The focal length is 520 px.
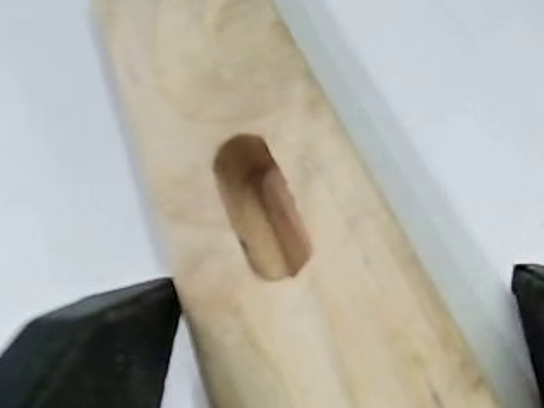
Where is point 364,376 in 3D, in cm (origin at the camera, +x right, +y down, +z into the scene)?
(1.4, 2.6, 7.5)

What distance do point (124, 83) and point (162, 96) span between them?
0.010m

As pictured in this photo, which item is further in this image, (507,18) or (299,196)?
(507,18)

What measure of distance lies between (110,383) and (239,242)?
0.031m

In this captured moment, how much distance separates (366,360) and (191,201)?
44 mm

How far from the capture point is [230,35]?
112 mm

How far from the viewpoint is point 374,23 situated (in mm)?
134

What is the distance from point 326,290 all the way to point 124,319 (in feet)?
0.102

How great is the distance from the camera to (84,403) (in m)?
0.066

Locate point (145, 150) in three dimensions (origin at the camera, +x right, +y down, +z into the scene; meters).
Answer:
(-0.025, -0.010, 0.108)

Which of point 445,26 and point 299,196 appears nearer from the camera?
point 299,196

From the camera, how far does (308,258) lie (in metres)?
0.088

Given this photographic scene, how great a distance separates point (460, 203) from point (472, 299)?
21mm

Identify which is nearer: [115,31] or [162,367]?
[162,367]

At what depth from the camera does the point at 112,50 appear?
12.4 cm

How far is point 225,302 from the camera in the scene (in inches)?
3.39

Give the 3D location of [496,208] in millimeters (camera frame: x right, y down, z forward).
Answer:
(46, 1, 103)

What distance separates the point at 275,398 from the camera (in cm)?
7.6

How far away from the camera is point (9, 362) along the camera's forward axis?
0.214 feet

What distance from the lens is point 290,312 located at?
0.080m

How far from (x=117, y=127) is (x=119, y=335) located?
7.6cm
